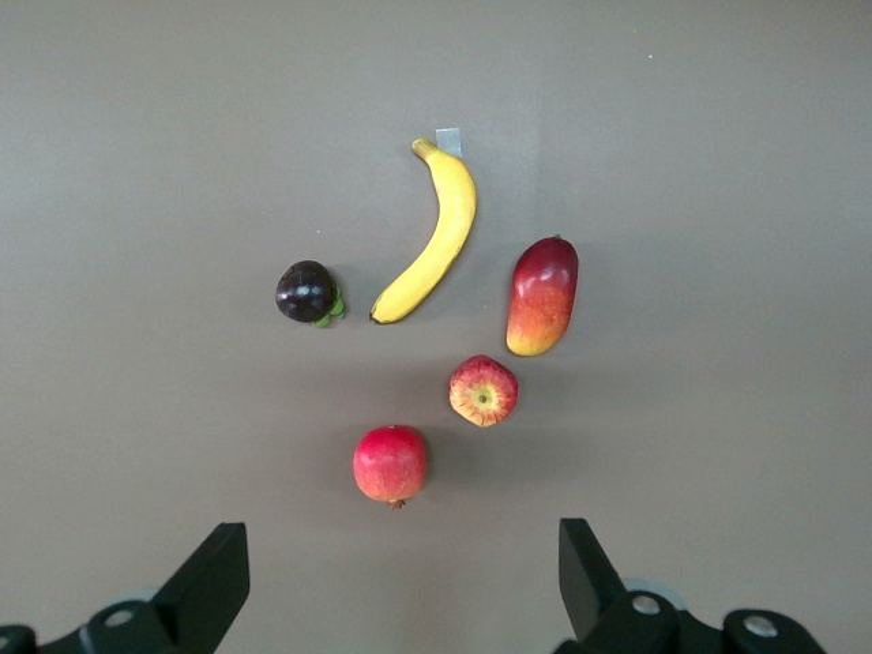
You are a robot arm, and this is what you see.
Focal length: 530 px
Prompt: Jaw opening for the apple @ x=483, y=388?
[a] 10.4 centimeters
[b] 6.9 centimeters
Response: [b] 6.9 centimeters

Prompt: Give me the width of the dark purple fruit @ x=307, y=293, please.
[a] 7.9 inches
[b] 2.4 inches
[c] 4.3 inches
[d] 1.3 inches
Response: [b] 2.4 inches

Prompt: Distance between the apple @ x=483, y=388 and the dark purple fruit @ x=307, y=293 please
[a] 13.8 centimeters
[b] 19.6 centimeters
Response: [b] 19.6 centimeters

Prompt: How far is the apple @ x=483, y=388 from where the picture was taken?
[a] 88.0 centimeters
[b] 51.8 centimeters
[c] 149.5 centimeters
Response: [b] 51.8 centimeters

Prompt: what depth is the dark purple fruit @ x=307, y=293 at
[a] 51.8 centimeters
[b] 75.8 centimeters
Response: [a] 51.8 centimeters

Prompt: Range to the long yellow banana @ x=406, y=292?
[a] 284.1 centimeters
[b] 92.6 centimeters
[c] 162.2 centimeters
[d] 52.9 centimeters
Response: [d] 52.9 centimeters

